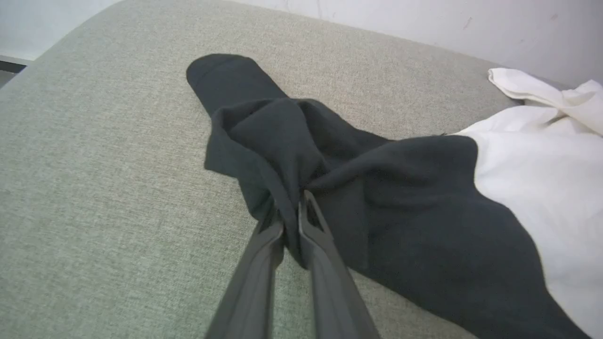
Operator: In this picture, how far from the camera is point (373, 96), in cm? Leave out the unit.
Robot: 21.7
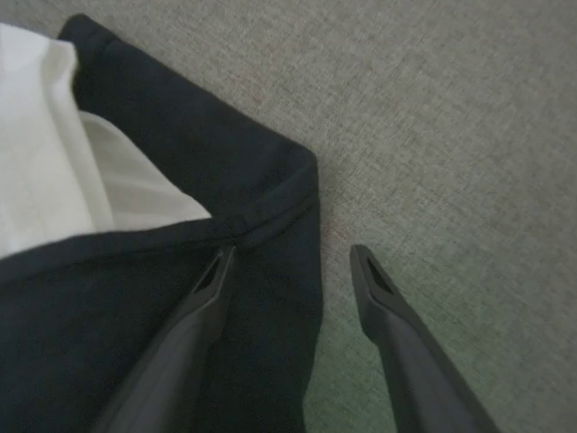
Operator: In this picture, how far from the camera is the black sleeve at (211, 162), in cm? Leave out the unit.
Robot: 11.0
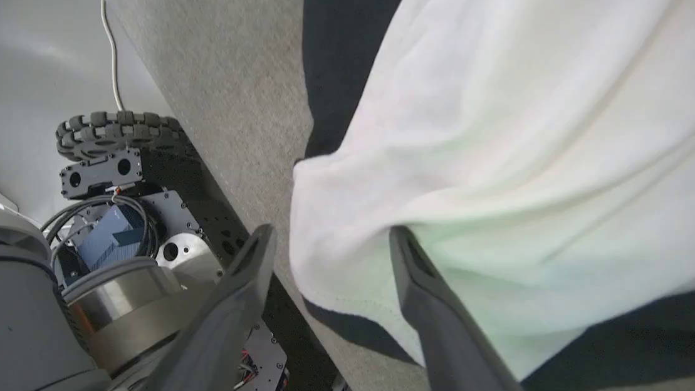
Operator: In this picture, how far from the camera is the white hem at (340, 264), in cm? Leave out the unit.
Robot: 13.7
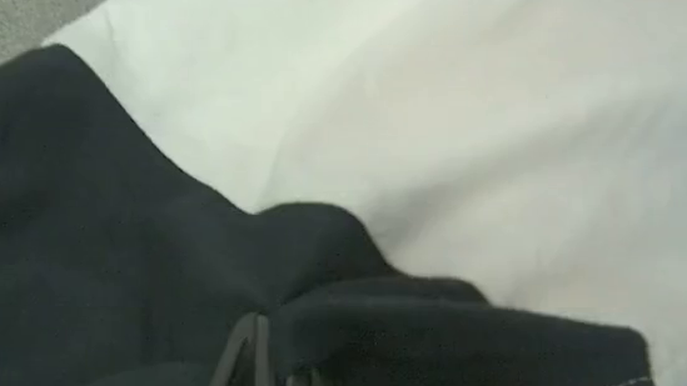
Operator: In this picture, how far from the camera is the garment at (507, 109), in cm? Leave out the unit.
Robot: 15.6
